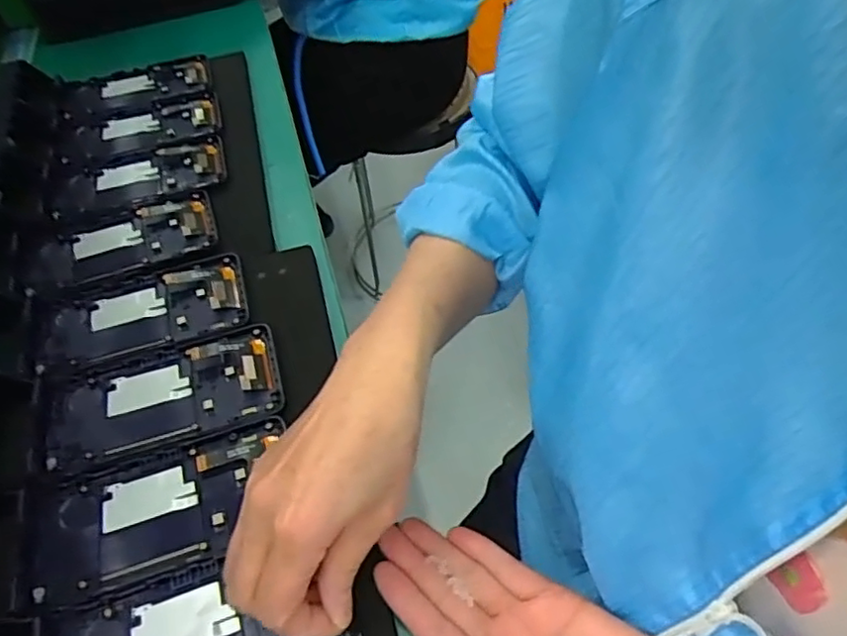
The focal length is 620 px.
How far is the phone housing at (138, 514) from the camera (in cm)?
38.4
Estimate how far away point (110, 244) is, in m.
0.525
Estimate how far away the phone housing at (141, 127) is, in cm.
63.1
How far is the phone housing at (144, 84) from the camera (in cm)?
68.4
